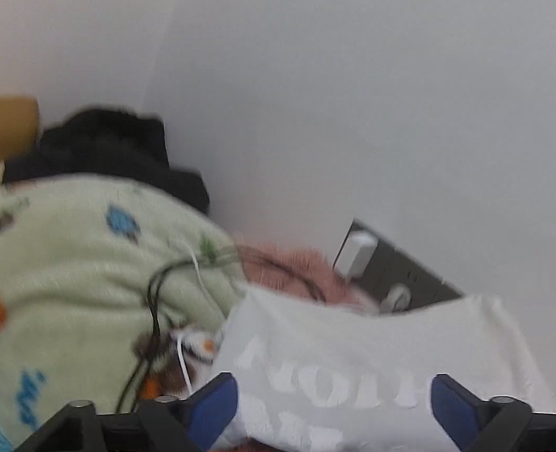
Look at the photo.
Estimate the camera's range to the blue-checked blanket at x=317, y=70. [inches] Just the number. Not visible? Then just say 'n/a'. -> n/a
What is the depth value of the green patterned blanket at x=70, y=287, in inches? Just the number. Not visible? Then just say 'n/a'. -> 13.3
